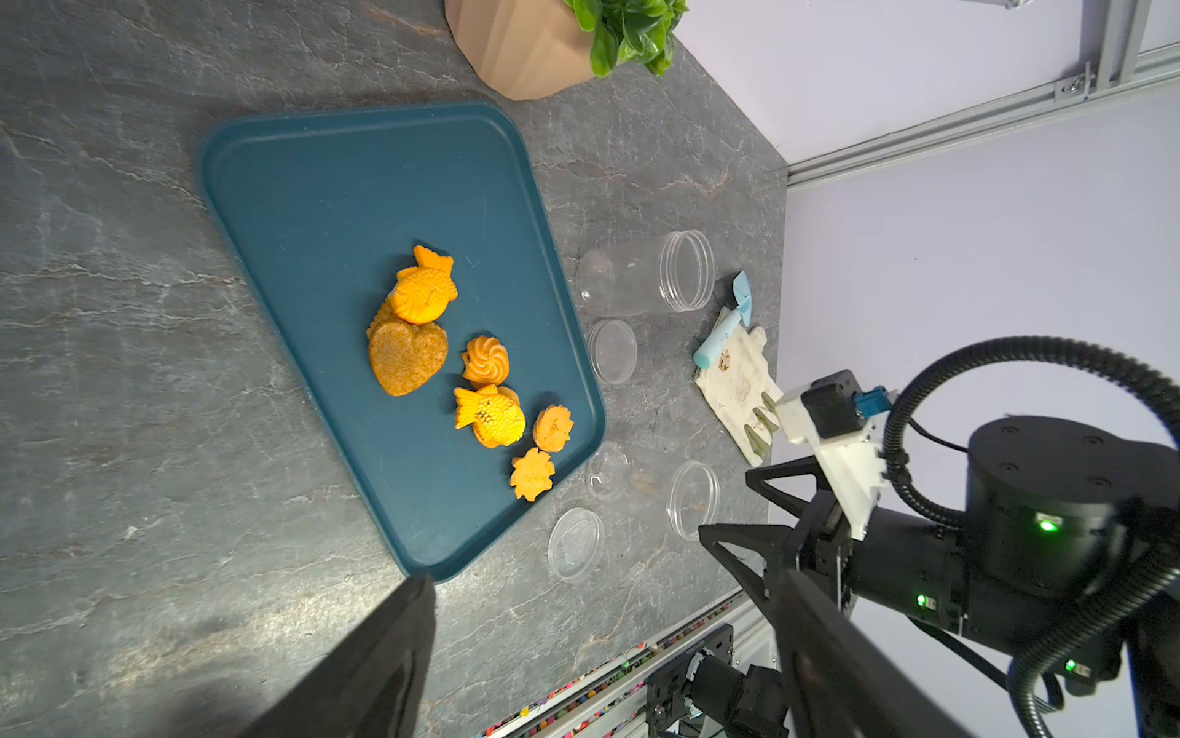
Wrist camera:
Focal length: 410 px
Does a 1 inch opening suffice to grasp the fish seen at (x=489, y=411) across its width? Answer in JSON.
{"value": false}
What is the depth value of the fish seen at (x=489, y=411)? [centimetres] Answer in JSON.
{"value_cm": 31.7}
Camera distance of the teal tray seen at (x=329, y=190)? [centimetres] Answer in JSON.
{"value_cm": 26.1}
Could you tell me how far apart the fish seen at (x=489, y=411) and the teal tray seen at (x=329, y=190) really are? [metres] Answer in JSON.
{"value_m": 0.171}
